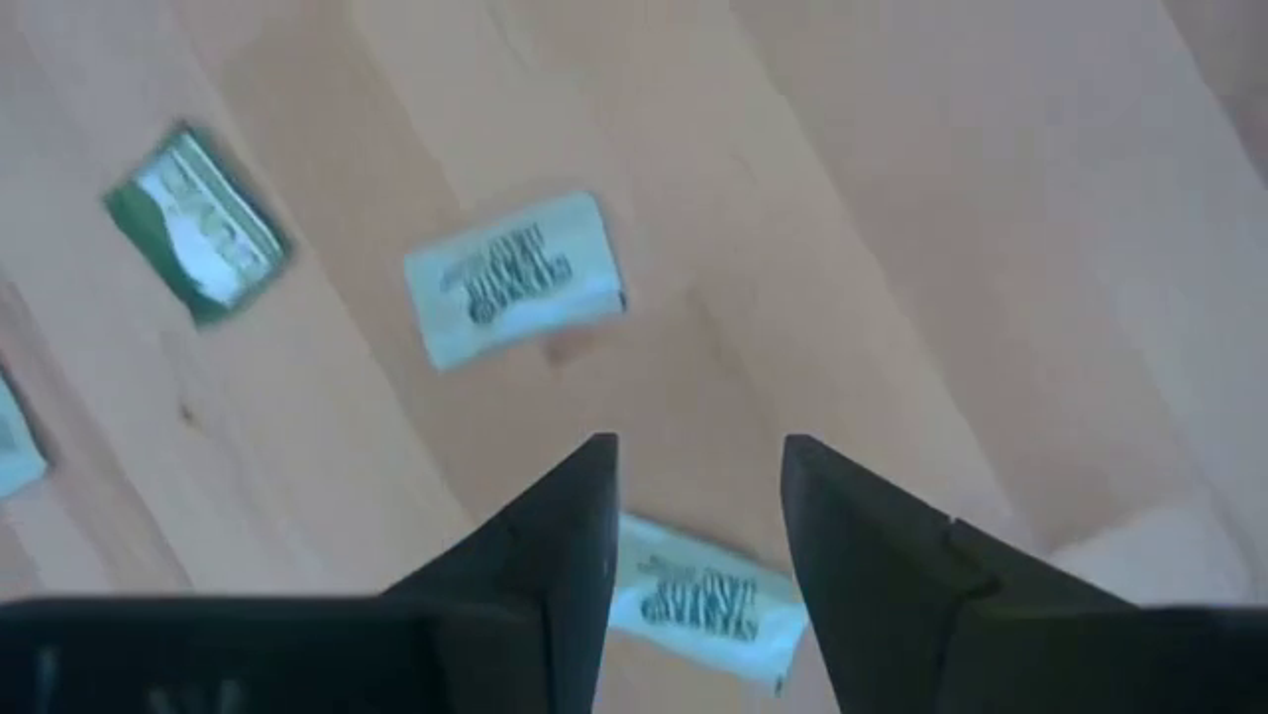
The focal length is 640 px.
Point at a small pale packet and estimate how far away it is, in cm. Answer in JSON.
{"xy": [512, 280], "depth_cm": 18.4}
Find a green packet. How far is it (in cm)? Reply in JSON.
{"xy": [212, 246], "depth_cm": 19.5}
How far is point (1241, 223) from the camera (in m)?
0.158
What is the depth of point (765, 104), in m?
0.173
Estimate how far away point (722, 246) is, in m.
0.176
